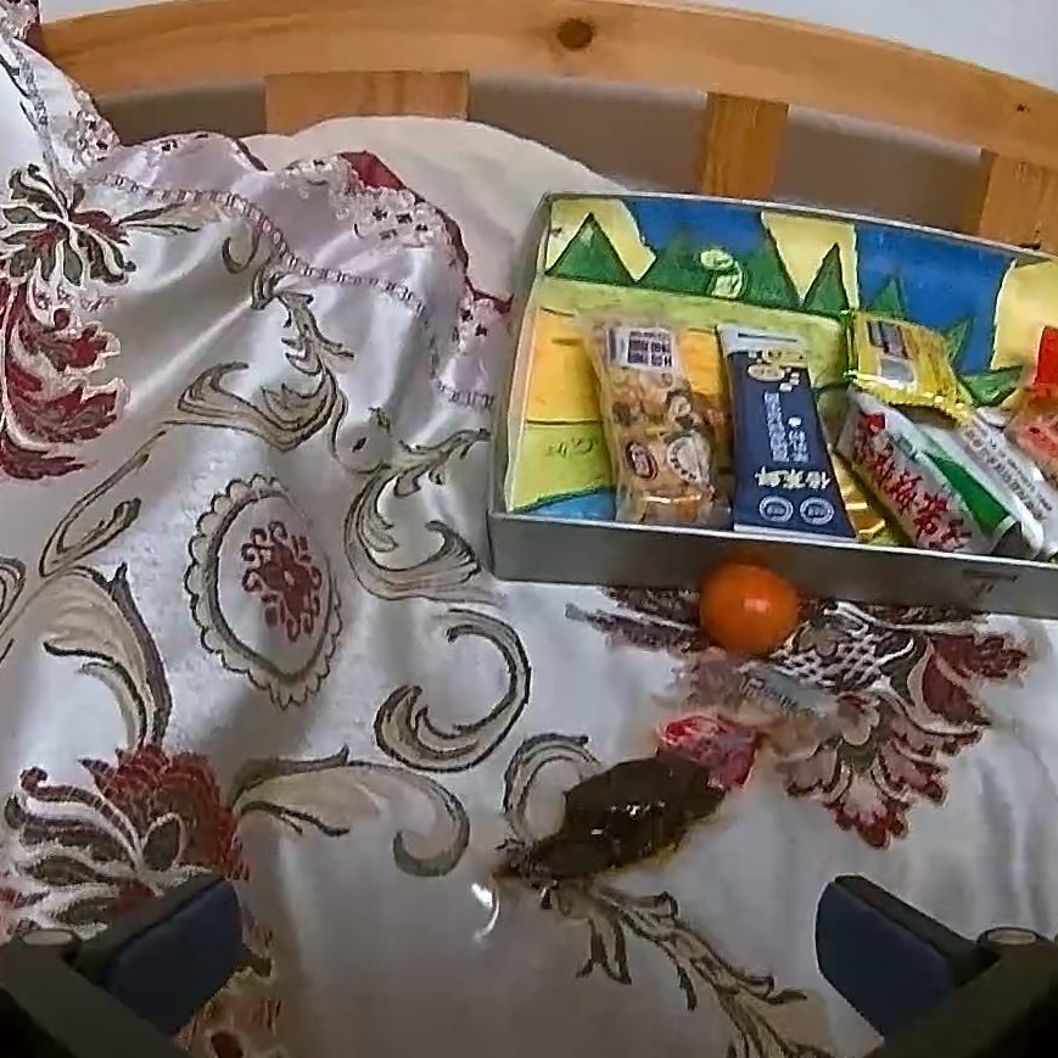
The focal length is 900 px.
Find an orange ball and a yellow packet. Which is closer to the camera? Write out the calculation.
Orange ball: pixel (749, 609), depth ≈ 28.5 cm
Yellow packet: pixel (900, 353), depth ≈ 35.5 cm
Compare the depths: 28.5 < 35.5
Answer: orange ball
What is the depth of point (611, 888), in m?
0.216
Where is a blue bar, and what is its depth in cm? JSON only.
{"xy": [783, 446], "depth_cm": 32.5}
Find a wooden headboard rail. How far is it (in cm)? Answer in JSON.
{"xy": [644, 51], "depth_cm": 41.0}
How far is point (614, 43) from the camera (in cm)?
40.7
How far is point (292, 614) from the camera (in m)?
0.253
